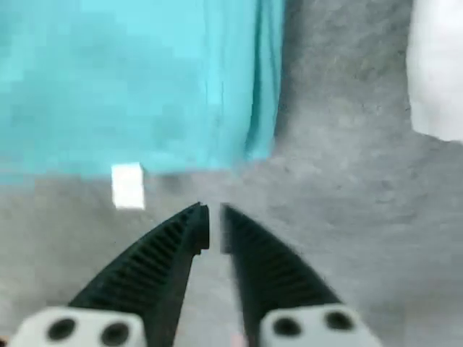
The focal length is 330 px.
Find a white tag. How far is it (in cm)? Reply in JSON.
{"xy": [128, 186], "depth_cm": 18.3}
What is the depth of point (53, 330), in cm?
7.2
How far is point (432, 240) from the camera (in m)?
0.197
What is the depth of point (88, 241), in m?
0.207
